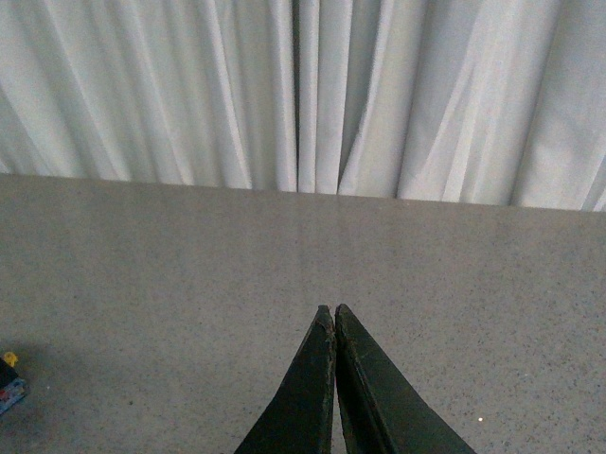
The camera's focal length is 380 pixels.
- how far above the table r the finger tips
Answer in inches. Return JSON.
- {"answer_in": 9.2}
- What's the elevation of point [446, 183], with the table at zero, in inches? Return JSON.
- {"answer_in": 1.6}
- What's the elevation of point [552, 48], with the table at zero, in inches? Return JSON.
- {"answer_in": 9.4}
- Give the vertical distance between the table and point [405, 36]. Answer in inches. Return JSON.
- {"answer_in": 10.1}
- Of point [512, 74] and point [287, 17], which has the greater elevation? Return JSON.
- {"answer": "point [287, 17]"}
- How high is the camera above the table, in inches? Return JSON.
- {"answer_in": 12.0}
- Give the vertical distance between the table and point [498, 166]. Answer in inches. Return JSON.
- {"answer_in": 2.5}
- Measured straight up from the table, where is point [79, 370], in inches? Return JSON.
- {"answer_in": 0.0}
